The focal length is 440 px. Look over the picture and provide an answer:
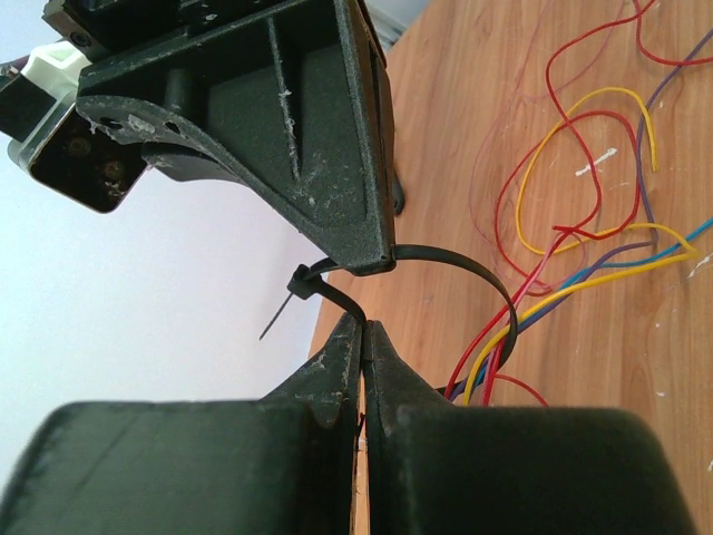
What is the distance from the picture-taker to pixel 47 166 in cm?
16.9

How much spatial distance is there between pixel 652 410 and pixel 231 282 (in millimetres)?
497

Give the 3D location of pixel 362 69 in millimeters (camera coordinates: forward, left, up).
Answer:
(117, 0, 55)

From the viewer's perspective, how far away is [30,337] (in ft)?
1.548

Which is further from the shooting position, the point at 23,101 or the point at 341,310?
the point at 341,310

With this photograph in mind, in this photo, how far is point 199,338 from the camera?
54.9 cm

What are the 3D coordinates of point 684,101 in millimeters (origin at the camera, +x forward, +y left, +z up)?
(211, -157, 83)

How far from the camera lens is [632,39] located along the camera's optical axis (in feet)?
0.828

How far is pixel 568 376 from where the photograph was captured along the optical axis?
8.66 inches

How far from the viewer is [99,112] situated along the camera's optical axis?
141mm

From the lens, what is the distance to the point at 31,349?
471 mm

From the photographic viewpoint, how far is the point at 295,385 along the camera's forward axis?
0.088 metres

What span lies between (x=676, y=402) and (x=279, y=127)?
183 millimetres

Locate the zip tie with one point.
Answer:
(457,260)

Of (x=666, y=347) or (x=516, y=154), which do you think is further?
(x=516, y=154)

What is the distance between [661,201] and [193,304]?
0.505m

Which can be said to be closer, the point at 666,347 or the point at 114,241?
the point at 666,347

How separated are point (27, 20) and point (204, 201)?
0.277 m
